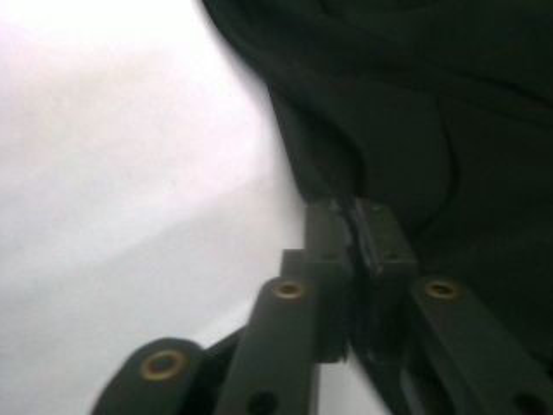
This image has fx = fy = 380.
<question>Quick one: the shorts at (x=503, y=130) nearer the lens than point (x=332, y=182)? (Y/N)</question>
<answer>N</answer>
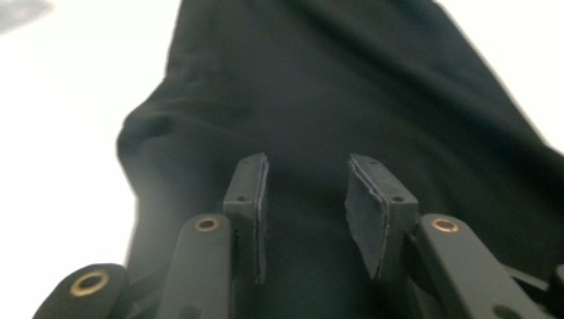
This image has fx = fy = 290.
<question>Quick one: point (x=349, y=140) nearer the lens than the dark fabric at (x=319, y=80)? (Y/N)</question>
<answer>Y</answer>
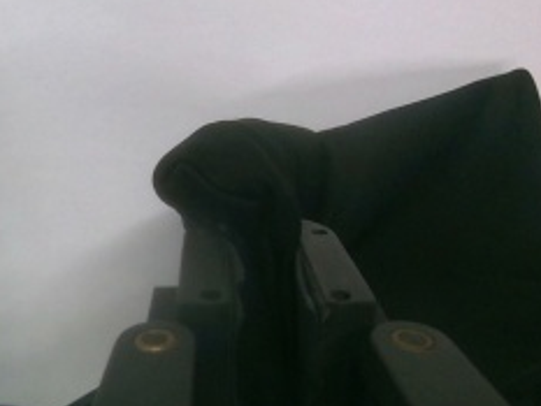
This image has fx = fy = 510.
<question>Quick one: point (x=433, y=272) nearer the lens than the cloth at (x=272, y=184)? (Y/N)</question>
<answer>N</answer>
